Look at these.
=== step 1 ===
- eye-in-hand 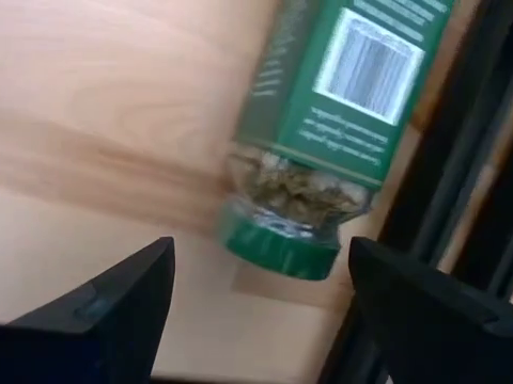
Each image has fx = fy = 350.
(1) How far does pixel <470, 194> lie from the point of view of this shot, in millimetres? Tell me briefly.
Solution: Roughly 151 millimeters from the viewpoint.
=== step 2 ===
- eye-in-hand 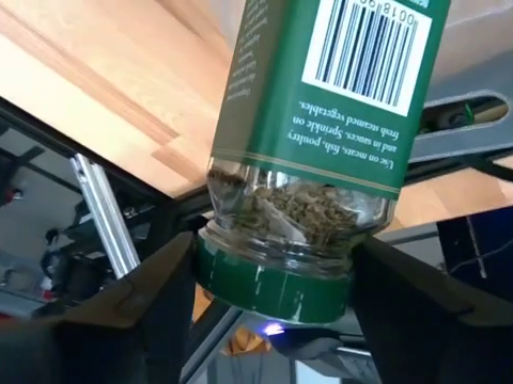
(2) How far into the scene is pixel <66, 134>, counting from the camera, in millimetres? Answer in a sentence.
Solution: The camera is 302 millimeters from pixel <66, 134>.
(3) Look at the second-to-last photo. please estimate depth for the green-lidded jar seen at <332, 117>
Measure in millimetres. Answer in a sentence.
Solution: The camera is 97 millimeters from the green-lidded jar seen at <332, 117>.
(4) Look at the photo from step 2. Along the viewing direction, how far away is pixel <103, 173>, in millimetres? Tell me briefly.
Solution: Around 338 millimeters.
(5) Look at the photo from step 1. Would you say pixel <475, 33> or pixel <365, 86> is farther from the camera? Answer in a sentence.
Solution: Pixel <475, 33> is the more distant one.
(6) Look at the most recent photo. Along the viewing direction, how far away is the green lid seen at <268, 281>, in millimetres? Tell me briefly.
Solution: Around 80 millimeters.
